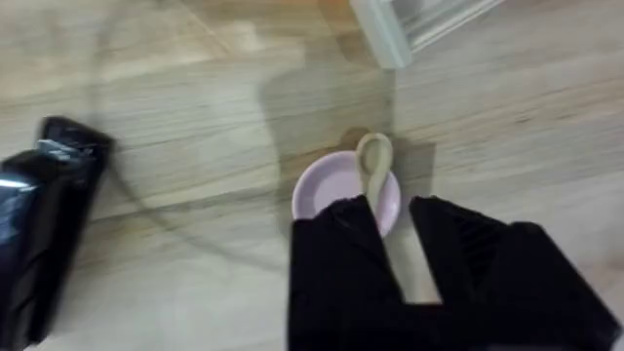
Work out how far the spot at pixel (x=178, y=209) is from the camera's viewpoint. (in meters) 0.264
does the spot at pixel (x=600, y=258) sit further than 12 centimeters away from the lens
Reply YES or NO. YES
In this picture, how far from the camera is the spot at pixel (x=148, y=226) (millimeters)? 267
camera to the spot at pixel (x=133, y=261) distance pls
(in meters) 0.275
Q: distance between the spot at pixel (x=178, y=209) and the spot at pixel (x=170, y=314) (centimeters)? 9.5
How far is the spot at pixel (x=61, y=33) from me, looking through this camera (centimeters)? 22.1
